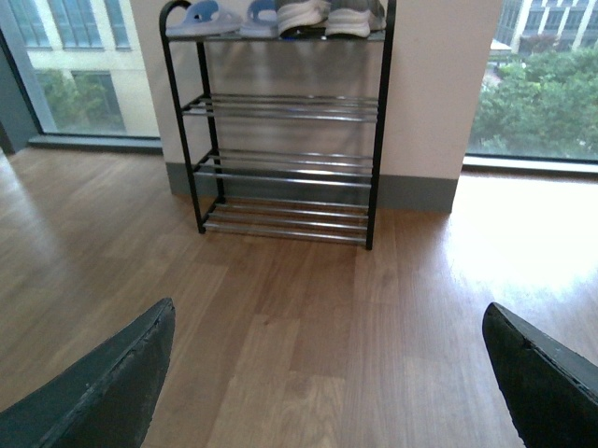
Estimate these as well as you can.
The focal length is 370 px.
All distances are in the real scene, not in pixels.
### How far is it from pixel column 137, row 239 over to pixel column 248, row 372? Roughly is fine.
60 centimeters or so.

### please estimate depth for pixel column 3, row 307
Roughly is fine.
Looks like 89 centimeters.

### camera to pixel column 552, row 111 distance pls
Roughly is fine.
About 124 centimeters.

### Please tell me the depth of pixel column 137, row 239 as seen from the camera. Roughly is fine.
Looks like 112 centimeters.

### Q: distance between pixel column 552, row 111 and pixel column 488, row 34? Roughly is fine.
Somewhere around 55 centimeters.

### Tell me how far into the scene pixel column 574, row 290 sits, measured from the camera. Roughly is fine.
Somewhere near 89 centimeters.

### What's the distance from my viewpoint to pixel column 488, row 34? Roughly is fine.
86 centimeters.

